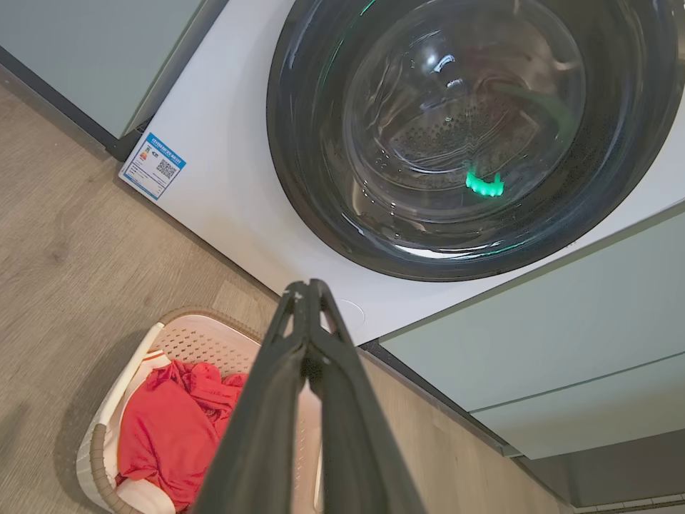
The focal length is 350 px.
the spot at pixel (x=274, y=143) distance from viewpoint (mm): 467
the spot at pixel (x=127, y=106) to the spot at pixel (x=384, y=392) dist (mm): 828
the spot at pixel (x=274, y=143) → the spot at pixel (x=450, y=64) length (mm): 244
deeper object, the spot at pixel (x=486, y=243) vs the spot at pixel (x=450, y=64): spot at pixel (x=486, y=243)
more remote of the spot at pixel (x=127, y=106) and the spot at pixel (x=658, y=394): spot at pixel (x=658, y=394)
